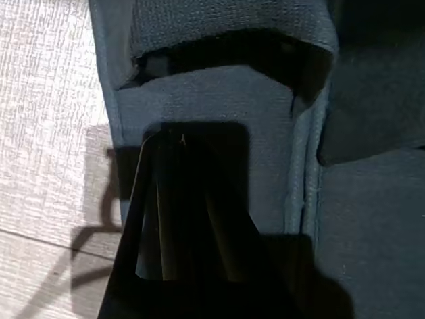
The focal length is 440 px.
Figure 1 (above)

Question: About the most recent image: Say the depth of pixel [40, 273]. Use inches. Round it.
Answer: 8 inches, roughly.

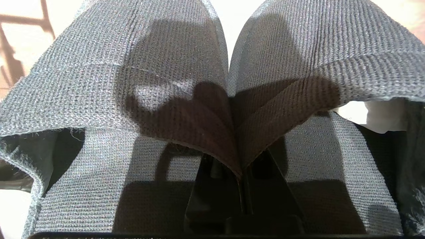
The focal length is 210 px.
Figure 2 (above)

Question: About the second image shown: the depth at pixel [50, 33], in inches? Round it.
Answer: I'd say 16 inches.

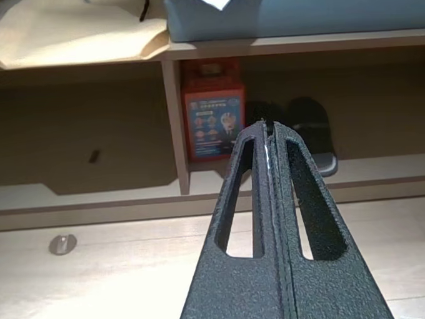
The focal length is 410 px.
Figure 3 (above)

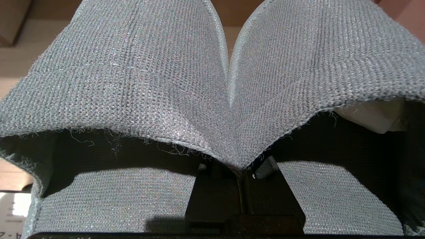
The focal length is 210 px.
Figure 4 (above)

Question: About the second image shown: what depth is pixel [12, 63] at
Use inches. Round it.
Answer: I'd estimate 17 inches.

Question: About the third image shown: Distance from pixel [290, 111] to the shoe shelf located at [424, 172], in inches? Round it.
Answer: 14 inches

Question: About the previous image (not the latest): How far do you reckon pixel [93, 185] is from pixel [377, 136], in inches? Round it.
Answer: About 28 inches apart.

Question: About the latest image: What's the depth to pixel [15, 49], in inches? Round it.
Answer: Estimated at 30 inches.

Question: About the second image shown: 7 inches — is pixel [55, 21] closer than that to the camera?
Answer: no

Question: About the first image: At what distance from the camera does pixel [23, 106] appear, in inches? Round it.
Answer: 8 inches from the camera.

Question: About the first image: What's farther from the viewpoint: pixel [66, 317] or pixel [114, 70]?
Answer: Pixel [66, 317], I'd say.

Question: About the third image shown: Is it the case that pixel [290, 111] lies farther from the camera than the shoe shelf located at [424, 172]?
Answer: yes

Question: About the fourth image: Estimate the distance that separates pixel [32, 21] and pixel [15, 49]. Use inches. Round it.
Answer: ~5 inches

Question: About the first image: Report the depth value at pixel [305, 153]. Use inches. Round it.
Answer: It's about 8 inches away.

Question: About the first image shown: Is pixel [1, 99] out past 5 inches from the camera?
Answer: yes

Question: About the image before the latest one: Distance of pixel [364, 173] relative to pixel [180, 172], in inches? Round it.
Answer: Estimated: 17 inches.

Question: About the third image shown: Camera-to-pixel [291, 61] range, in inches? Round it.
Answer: About 49 inches.

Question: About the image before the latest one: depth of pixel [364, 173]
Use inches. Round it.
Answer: Maybe 37 inches.

